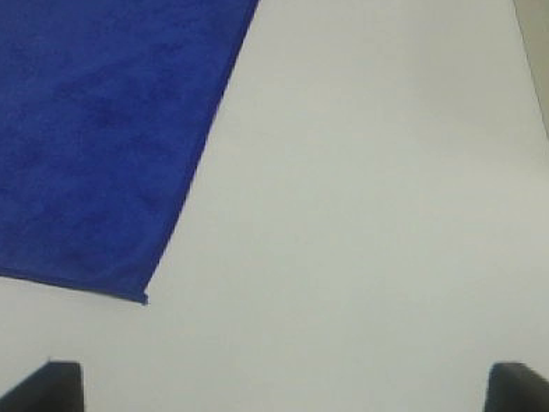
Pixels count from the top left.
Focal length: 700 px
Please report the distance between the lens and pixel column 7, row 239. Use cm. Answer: Around 38.4 cm.
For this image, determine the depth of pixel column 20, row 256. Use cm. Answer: Around 37.8 cm.
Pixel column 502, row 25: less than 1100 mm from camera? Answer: Yes.
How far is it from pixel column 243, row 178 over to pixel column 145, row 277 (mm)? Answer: Around 87 mm.
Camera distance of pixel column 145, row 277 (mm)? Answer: Around 373 mm.
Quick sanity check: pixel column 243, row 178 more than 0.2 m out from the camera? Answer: Yes.
